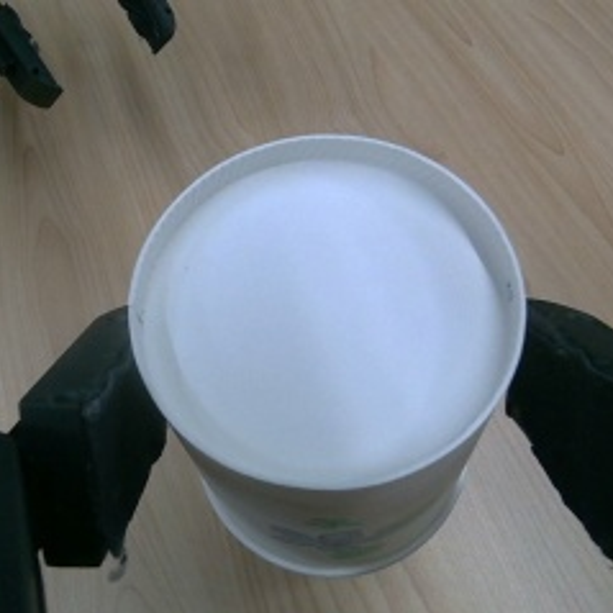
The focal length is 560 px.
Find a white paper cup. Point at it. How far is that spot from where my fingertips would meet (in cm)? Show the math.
Where the fingertips would meet: at (338, 340), depth ≈ 11.2 cm
White paper cup: at (327, 293), depth ≈ 8.6 cm
Forward = object depth - fingertip depth = 8.6 - 11.2 = -2.6 cm
Right of the fingertips ≈ -0.4 cm
Down from the fingertips ≈ -0.9 cm
Total distance = √(forward² + right² + down²) = √((-2.6)² + (-0.4)² + (-0.9)²) = 2.8 cm
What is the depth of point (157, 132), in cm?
34.4
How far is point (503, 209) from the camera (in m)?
0.298
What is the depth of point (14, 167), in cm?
34.2
